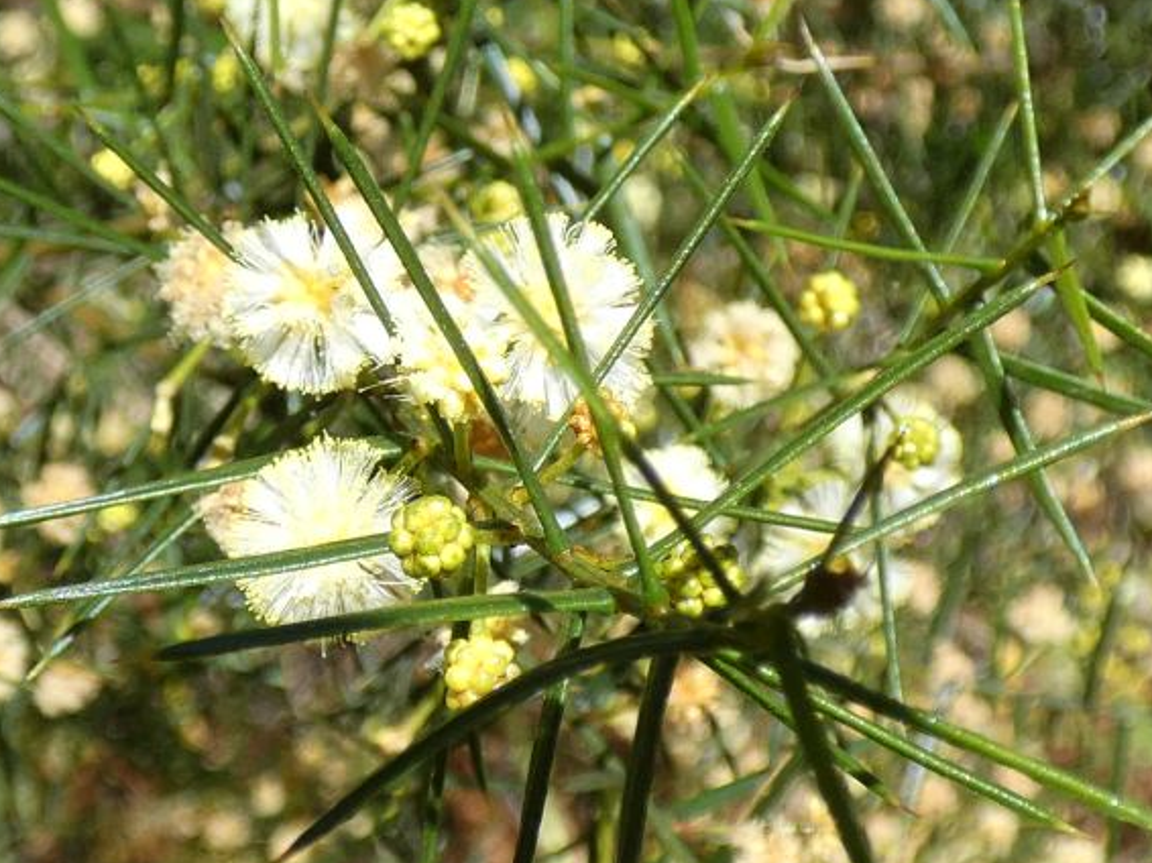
How far is the fluffy flower ball at (314, 520) to the cluster of yellow buds at (699, 577)?
The actual distance between the fluffy flower ball at (314, 520) and the cluster of yellow buds at (699, 577) is close to 2 centimeters.
How wide is the fluffy flower ball at (314, 520) from the gripper's point of view?
Edge to edge, the fluffy flower ball at (314, 520) spans 1 centimeter.
From this vantage point, how far off is the small round bud at (430, 536)?
The small round bud at (430, 536) sits 11 centimeters from the camera.
